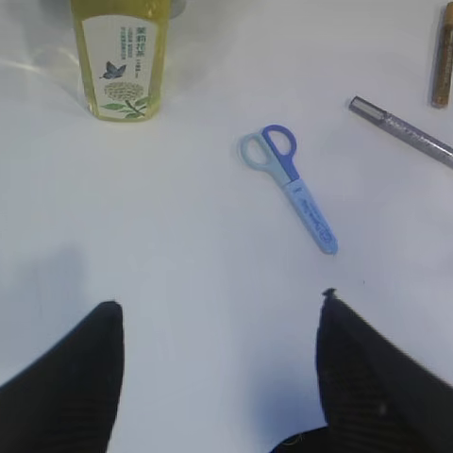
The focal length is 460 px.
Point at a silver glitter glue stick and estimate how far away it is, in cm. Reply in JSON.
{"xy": [378, 117], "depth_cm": 42.5}
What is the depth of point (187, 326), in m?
0.348
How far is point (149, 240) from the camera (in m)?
0.362
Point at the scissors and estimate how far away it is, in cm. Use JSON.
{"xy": [278, 164], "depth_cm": 39.6}
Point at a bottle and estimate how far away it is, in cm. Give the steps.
Location: (121, 33)
Endpoints: (79, 60), (162, 60)
Apparent size = 162 − 79 = 83 px
True size ≈ 5.5 cm
Distance = focal length × true size ÷ apparent size = 460 × 5.5 ÷ 83 = 30.5 cm
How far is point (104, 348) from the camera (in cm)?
9.9
